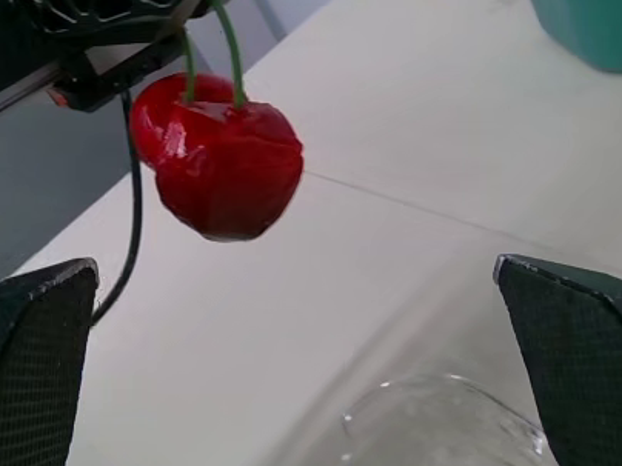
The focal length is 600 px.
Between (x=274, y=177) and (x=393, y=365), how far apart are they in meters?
0.254

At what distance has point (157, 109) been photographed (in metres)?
0.133

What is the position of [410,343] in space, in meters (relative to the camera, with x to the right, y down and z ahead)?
(0.058, 0.066, 0.365)

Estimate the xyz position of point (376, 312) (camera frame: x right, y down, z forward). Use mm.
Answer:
(41, 52, 395)

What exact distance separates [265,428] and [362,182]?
0.226 metres

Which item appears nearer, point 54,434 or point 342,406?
point 54,434

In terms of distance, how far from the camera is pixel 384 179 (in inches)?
19.58

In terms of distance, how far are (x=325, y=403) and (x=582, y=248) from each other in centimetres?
17.3

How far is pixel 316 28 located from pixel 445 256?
0.502 meters

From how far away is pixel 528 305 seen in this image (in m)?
0.095

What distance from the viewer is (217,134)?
0.121 meters

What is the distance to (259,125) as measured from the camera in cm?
12.7

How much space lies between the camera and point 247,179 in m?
0.124

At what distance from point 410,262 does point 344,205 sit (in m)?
0.100

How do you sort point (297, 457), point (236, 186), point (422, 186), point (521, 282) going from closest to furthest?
point (521, 282), point (236, 186), point (297, 457), point (422, 186)

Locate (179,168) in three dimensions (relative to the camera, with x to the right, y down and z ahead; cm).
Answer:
(-2.7, -1.3, 12.1)

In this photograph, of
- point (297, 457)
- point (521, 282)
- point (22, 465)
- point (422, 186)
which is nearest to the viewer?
point (22, 465)

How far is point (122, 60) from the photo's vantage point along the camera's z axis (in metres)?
0.149

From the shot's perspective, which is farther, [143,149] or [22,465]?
[143,149]

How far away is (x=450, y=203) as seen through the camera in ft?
1.439

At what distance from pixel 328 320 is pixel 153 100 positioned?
29.2cm

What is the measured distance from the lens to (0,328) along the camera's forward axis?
65 millimetres

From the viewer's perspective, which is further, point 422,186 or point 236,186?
point 422,186
